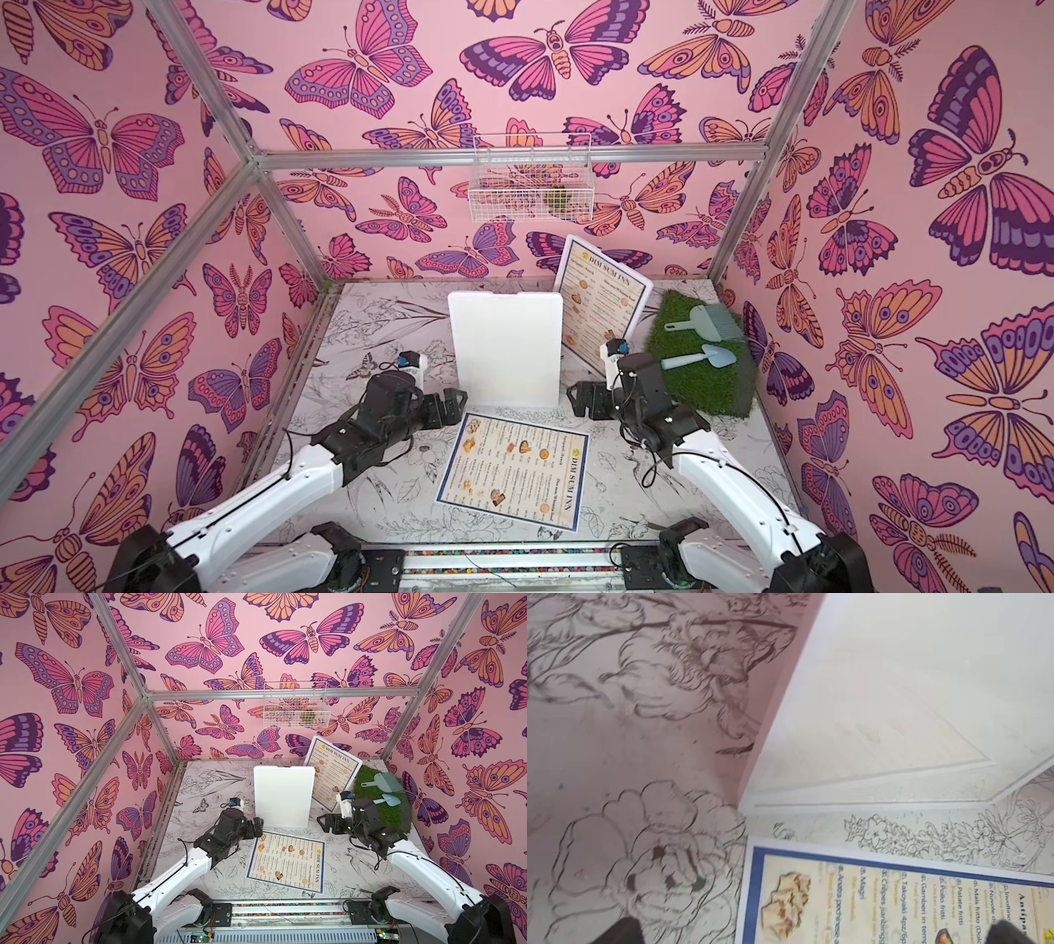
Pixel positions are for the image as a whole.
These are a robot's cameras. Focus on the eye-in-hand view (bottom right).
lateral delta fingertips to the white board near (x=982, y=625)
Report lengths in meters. 0.066 m to the right
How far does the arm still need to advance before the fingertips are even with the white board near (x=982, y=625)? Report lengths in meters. 0.082 m
